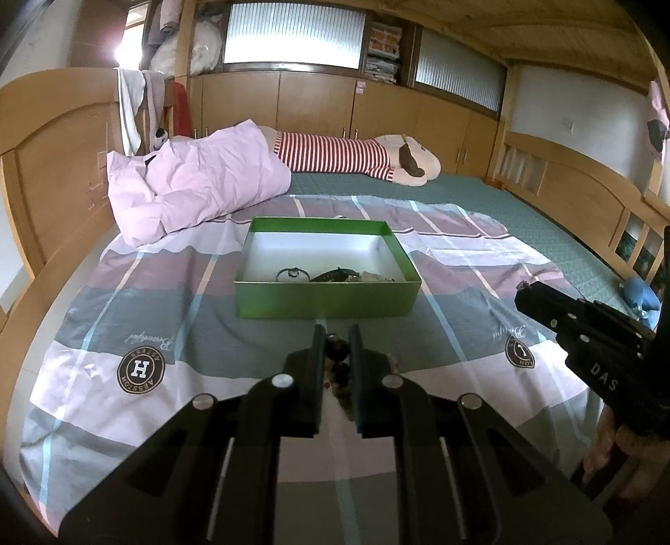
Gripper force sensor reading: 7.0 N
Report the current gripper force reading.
The gripper force reading is 7.0 N.
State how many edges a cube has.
A cube has 12 edges.
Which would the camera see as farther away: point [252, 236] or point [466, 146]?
point [466, 146]
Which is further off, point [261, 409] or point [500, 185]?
point [500, 185]
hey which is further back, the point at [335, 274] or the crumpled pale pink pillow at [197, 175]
the crumpled pale pink pillow
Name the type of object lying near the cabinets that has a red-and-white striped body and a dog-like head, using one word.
Plush
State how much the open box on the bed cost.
Can't tell from a photo.
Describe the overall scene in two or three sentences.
A wooden-framed bed covered with a striped, checked sheet fills the view, with an open green-edged box holding a few small items on it. A crumpled pale pink bundle and a long plush toy lie toward the far side, in front of wooden cabinets. Black gripper fingers reach in from the bottom, and another black device is held by a hand at the right.
